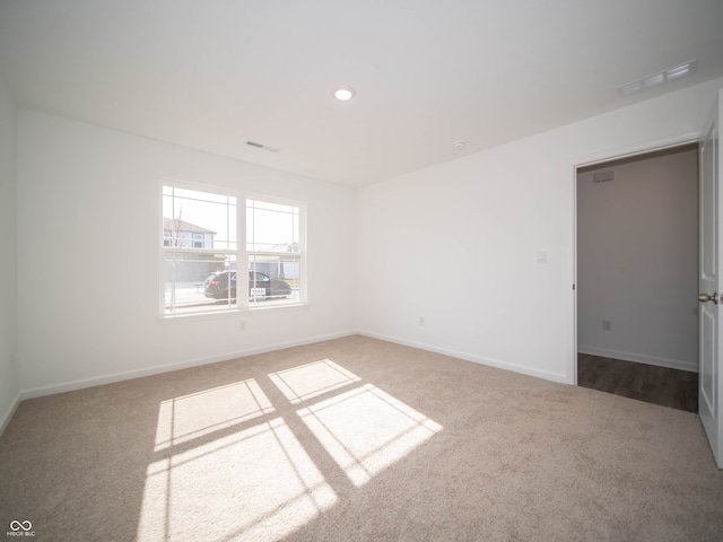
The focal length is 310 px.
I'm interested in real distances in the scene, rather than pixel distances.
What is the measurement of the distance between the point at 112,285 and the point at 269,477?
2671 millimetres

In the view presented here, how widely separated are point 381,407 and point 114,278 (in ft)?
9.72

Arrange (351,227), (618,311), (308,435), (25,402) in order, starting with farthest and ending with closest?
(351,227) > (618,311) > (25,402) > (308,435)

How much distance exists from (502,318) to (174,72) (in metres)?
3.82

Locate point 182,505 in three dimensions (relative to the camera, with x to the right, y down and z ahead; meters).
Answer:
(-0.89, 1.17, 1.53)

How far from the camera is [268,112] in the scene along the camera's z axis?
9.09 ft

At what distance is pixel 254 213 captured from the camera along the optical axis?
426 cm

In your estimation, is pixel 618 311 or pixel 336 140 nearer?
pixel 336 140

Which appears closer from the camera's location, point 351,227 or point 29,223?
point 29,223

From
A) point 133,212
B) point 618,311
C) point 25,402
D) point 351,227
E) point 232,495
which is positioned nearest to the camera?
point 232,495

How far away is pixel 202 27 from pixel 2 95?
1834 millimetres

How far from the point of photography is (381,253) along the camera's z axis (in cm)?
499

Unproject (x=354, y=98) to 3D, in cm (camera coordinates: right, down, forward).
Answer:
(-6, -143, 255)

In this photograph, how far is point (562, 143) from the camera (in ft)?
10.1

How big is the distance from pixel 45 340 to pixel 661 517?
14.9ft

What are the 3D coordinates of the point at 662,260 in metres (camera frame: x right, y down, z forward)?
(3.56, -0.13, 3.63)

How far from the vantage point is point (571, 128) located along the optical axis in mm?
3031

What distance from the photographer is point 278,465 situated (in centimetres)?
183

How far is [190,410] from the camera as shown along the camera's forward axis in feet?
8.34

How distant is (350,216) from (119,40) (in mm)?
3703

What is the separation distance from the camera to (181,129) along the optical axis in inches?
122

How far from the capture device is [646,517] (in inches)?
56.3

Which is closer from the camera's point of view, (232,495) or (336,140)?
(232,495)
